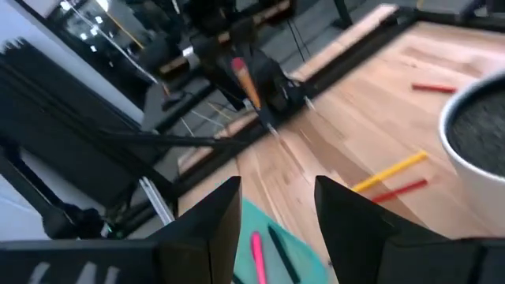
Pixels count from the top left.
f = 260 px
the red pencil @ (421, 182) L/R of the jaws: right
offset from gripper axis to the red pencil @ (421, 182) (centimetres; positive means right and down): [22, 12]
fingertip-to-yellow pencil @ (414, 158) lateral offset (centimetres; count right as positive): 22
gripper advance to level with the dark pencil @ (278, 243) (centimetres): 23
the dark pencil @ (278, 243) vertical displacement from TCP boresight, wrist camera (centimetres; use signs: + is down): 24
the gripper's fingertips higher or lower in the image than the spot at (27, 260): higher
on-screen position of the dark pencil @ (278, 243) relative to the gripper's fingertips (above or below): below
